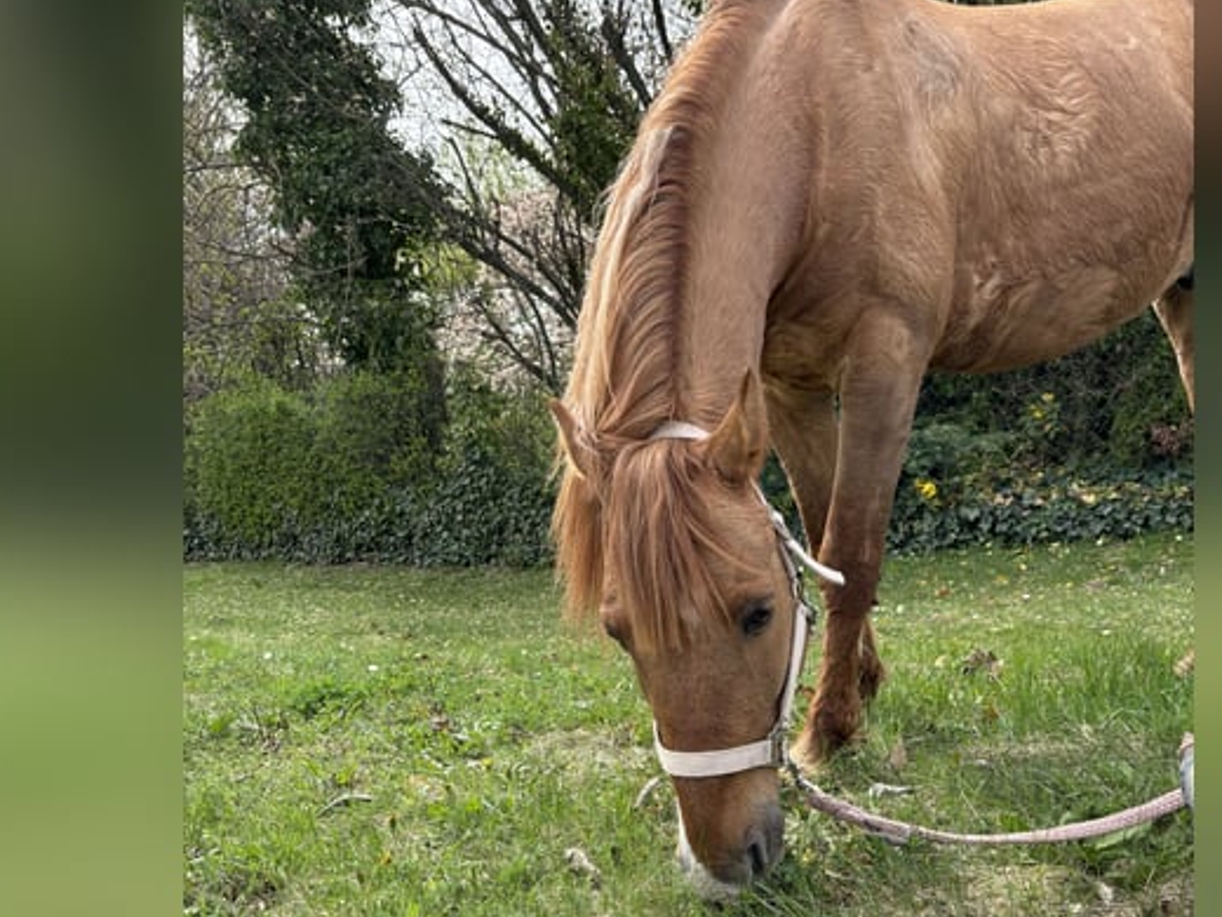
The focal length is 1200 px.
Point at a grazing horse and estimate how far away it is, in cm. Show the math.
Pixel: (835, 318)
Endpoints: (680, 854), (1011, 8)
Span in the image = √((1011 - 680)² + (854 - 8)²) = 908 px
Actual span ≈ 122.0 cm
Distance = focal length × actual span / span in the image = 1200 × 122.0 / 908 = 161.2 cm
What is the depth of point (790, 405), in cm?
192.4
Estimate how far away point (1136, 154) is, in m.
1.87
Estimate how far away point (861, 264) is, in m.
1.60
